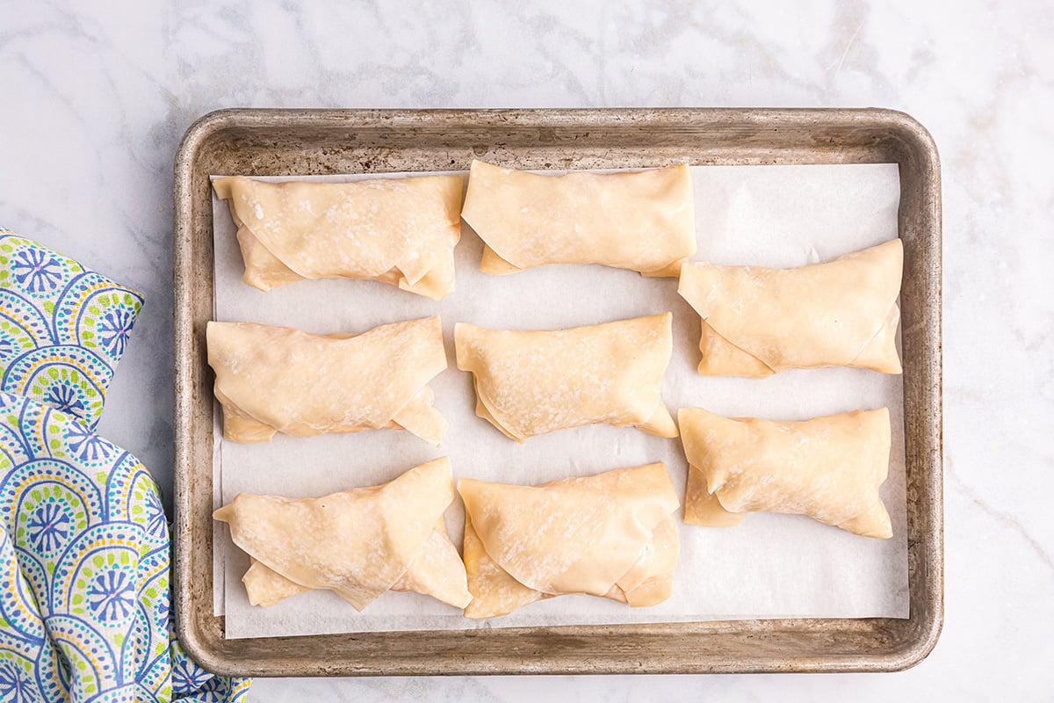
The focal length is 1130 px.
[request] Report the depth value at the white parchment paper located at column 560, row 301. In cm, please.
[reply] 50.3 cm, roughly.
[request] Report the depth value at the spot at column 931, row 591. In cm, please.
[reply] 48.5 cm, roughly.
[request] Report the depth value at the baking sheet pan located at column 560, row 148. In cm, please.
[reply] 49.9 cm, roughly.
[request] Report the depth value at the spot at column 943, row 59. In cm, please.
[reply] 52.3 cm, roughly.
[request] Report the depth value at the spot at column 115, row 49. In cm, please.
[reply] 51.2 cm, roughly.
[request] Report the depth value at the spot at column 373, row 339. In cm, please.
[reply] 48.5 cm, roughly.
